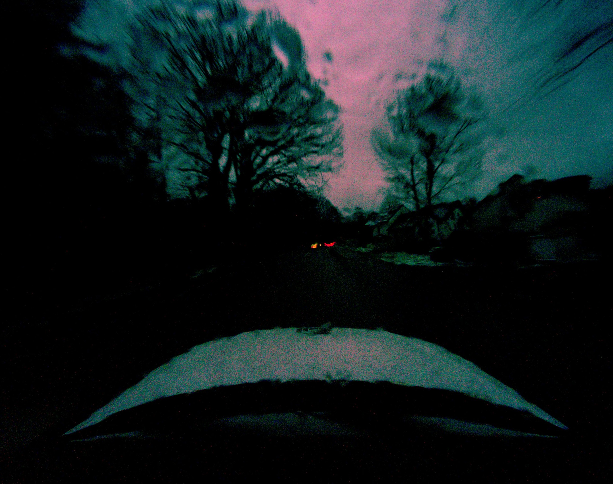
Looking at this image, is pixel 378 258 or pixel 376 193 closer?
pixel 378 258

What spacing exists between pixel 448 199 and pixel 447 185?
2979 mm

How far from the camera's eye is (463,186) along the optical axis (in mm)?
23153

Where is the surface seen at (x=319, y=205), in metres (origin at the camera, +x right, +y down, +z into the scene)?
(0.84, -3.27, 21.64)

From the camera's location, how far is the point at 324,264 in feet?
51.5

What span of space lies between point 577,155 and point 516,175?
31348mm

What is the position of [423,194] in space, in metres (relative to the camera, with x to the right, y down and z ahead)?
(13.65, -5.53, 27.87)

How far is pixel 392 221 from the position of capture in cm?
5852

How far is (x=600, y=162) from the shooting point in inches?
259

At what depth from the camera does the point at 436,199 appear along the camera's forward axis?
987 inches

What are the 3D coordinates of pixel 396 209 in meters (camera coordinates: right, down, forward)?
(22.95, -8.20, 61.29)

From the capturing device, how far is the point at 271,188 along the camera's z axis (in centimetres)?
1367

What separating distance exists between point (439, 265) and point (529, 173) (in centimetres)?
2698

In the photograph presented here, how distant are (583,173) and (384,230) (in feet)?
178

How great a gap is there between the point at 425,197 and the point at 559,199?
18.2 m

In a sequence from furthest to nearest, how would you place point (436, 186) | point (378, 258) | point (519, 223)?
point (519, 223) > point (436, 186) > point (378, 258)

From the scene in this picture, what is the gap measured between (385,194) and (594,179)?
18474 mm

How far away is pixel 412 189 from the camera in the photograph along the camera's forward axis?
23.0 meters

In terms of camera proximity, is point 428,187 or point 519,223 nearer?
point 428,187

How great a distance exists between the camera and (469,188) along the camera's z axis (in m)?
23.1

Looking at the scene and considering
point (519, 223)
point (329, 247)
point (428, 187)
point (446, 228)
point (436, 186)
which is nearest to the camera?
point (428, 187)

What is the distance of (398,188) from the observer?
27356mm

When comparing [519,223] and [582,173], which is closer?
[582,173]
